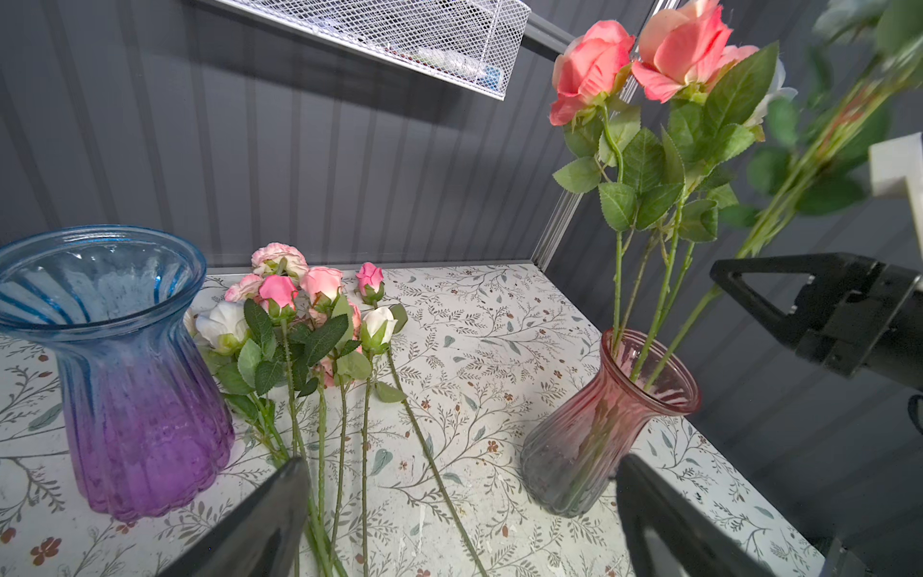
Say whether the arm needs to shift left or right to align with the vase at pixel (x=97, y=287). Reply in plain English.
Left, that's it.

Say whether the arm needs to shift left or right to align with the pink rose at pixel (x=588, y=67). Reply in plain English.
Right, that's it.

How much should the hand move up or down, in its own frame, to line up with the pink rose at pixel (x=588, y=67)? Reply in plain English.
Moving 12.4 centimeters up aligns it.

